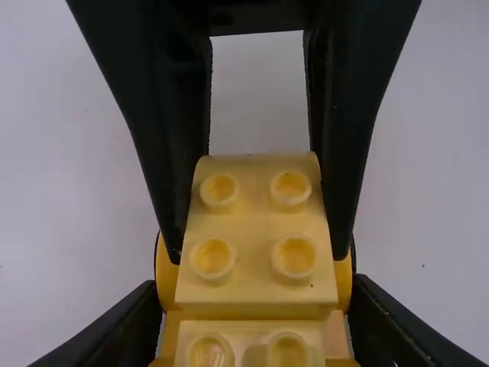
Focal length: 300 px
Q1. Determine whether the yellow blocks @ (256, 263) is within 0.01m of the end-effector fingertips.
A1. nope

